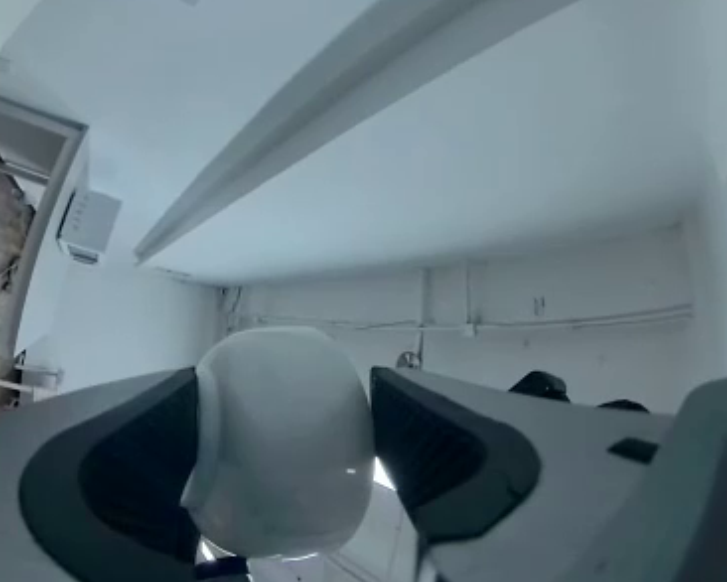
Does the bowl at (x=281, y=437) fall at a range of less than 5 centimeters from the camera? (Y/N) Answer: N
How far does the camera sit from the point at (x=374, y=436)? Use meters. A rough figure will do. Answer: Around 0.12 meters.
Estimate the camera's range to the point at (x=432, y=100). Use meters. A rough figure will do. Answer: Somewhere near 0.60 meters.
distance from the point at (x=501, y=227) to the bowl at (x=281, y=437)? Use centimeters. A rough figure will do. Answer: I'd say 152 centimeters.
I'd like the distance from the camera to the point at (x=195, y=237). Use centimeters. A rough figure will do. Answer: About 177 centimeters.
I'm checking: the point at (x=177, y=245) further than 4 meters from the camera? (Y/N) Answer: N
